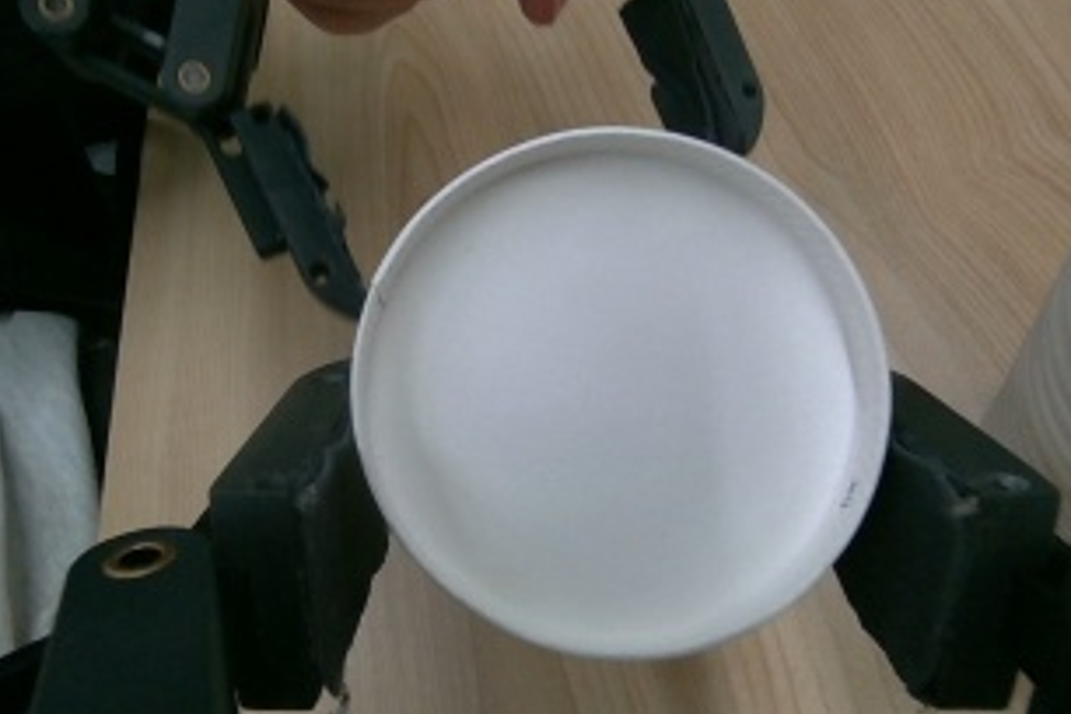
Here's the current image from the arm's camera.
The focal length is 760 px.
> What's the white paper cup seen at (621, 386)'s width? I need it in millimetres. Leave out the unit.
54
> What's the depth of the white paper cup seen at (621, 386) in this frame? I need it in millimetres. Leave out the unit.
79
